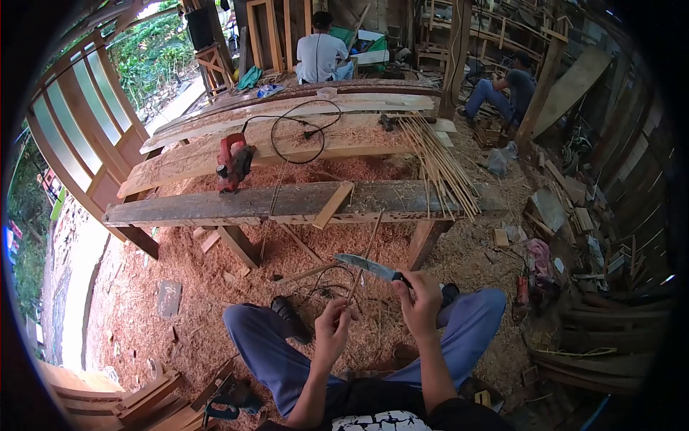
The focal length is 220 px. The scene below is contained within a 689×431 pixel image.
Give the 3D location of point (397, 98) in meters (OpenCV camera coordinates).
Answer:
(0.276, -0.642, 1.029)

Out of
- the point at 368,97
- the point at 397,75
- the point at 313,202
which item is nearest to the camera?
the point at 313,202

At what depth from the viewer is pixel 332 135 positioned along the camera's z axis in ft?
2.833

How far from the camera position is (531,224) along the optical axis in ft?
3.800

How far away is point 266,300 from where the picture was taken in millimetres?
1024

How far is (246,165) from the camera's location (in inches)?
29.94

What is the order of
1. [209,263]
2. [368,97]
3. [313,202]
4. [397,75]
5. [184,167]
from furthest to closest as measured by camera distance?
[397,75], [209,263], [368,97], [184,167], [313,202]

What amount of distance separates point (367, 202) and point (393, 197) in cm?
8.2

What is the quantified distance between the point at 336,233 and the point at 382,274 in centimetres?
73.3

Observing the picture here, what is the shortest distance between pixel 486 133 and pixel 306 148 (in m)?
1.770

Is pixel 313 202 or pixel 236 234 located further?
pixel 236 234

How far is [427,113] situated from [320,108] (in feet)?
4.689

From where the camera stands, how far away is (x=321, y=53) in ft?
4.501

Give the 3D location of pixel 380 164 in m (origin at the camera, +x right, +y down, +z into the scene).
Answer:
(0.225, -0.345, 1.373)

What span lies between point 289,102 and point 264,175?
0.475 m

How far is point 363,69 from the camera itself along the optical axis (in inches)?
95.11

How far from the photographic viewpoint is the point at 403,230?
1106 millimetres

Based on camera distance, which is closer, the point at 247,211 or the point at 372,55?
the point at 247,211

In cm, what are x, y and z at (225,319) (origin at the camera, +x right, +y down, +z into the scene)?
(-32.2, 27.0, 48.4)

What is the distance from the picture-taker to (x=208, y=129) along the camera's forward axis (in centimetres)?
102.2

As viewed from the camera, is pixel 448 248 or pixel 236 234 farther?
pixel 448 248

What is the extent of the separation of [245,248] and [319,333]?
0.726 metres

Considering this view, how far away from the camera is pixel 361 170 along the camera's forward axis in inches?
51.60
